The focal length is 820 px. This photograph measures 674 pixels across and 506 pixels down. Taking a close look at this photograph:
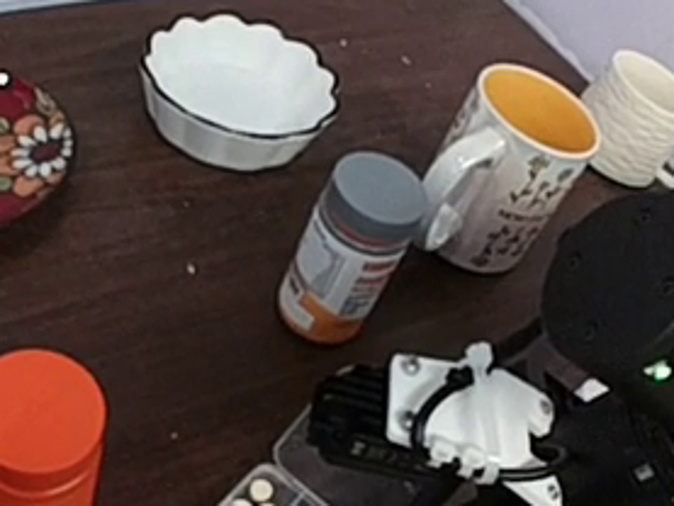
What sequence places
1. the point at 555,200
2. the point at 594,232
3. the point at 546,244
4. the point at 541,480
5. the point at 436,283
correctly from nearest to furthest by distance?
1. the point at 594,232
2. the point at 541,480
3. the point at 555,200
4. the point at 436,283
5. the point at 546,244

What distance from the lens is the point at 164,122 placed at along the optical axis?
0.533 m

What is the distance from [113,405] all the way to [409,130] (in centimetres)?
35.0

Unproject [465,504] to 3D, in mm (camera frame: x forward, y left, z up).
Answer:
(365, -60, -116)

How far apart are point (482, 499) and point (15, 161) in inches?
13.72

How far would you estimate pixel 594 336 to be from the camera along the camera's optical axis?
22.6cm

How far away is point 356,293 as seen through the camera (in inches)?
17.28

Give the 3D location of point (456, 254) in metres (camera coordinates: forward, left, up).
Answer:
(0.548, -0.080, -0.001)

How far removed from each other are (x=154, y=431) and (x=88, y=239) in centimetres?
13.3

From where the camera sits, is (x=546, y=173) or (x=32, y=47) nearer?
(x=546, y=173)

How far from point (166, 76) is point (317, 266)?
216mm

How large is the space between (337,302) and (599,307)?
23.0 cm

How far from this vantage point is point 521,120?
21.33 inches

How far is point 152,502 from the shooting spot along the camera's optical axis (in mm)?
377

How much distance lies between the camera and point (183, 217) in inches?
20.03

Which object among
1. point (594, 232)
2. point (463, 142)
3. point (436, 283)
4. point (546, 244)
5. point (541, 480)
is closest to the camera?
point (594, 232)

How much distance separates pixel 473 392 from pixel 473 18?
63.1 cm

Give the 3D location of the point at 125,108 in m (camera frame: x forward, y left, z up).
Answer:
(0.561, 0.149, 0.103)

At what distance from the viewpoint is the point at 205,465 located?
0.401 meters

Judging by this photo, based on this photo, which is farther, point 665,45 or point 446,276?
point 665,45

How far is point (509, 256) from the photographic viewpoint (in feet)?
1.791

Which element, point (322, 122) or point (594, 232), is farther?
point (322, 122)

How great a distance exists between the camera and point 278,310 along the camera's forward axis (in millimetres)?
483
